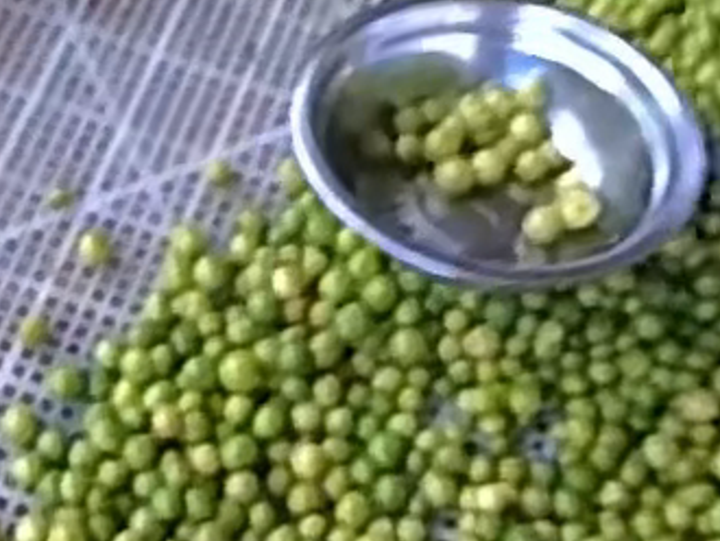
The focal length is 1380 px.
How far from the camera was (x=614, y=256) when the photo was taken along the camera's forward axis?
51.8 centimetres

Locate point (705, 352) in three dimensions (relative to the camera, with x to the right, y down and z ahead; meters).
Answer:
(0.134, 0.031, 0.554)

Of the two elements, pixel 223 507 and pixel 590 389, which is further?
pixel 590 389

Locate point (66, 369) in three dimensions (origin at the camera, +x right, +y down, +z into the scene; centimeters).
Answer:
(-11.4, 3.9, 53.3)

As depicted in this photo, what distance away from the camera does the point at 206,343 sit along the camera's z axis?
53.1cm

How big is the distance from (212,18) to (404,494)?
237 millimetres

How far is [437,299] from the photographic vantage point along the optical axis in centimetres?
55.4

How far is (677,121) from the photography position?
1.770ft

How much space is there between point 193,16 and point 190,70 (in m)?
0.030

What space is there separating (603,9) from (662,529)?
23.7 cm

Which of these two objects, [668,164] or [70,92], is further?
[70,92]

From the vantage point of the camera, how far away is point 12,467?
1.672ft

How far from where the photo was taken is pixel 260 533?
0.504m

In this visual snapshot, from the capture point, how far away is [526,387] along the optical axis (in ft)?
1.774

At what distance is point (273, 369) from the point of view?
52.2 cm

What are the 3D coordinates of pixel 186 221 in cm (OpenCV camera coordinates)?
(-7.2, -2.0, 57.3)

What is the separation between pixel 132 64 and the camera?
604 millimetres

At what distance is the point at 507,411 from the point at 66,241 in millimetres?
190

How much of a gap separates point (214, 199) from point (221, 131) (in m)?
0.035

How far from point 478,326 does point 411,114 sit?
0.093 m
